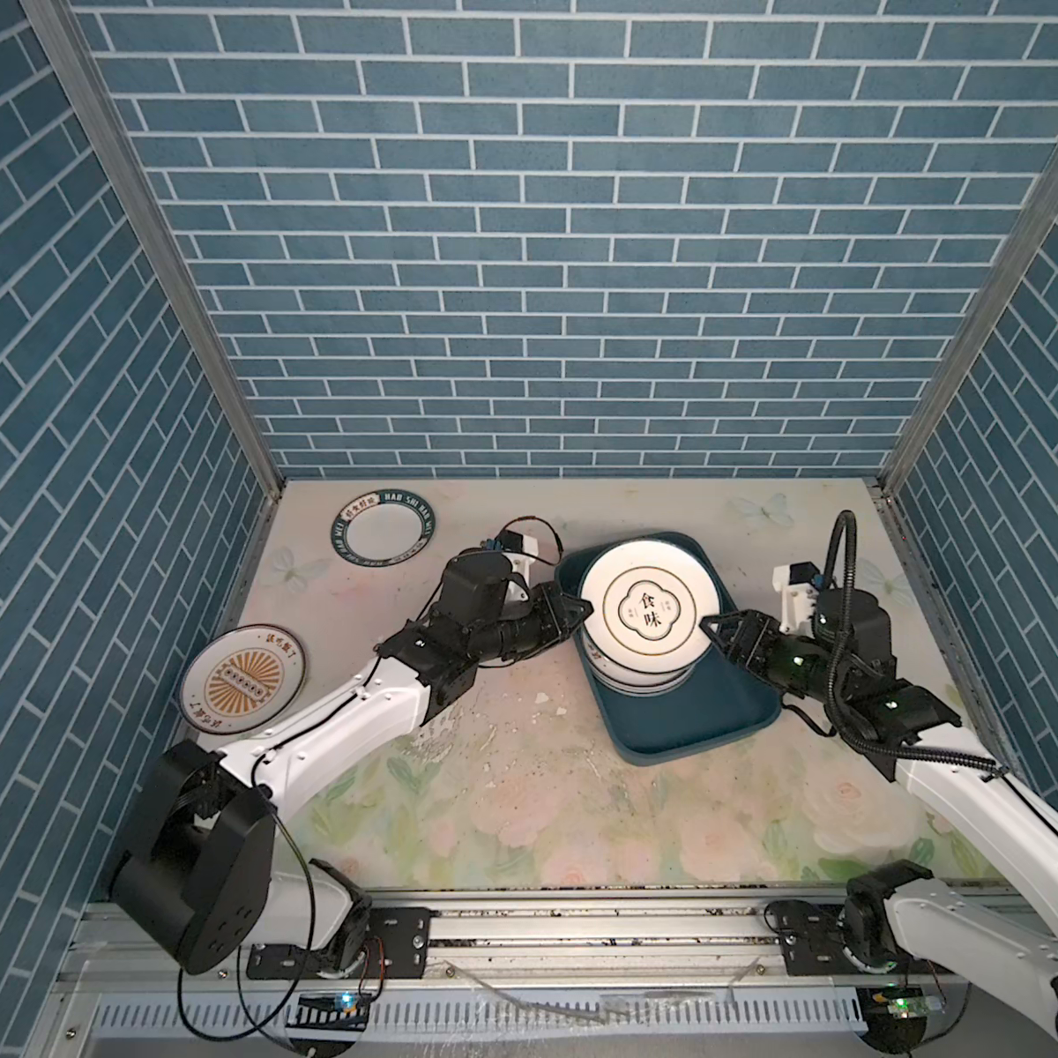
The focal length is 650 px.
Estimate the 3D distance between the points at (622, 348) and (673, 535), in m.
0.321
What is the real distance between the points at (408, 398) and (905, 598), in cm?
91.2
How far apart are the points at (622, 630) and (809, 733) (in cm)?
24.3
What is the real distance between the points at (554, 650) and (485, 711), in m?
0.234
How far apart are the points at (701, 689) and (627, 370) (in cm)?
53.3
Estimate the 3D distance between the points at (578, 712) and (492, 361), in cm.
58.9
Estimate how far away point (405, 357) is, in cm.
108.4
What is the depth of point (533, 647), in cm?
74.9
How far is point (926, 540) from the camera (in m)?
1.184
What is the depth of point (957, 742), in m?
0.556
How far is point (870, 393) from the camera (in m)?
1.144
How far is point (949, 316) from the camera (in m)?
1.031
